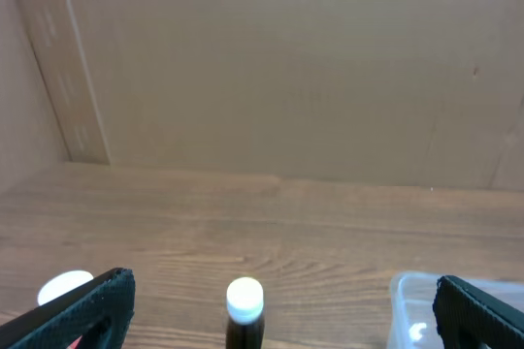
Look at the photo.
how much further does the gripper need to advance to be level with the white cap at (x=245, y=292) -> 12 cm.
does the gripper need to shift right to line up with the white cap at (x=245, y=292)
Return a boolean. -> False
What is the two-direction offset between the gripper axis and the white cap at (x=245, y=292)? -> Left 3 cm / down 13 cm.
